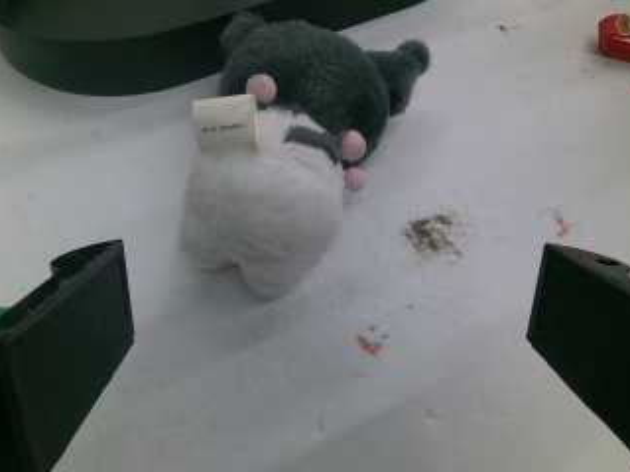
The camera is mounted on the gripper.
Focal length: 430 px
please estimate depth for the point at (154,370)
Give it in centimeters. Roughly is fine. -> 14
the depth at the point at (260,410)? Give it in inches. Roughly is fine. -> 5
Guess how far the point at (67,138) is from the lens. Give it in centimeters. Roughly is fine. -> 18
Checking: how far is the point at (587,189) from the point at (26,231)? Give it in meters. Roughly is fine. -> 0.23
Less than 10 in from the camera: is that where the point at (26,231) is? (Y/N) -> Y.
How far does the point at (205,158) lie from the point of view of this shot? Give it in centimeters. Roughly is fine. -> 12
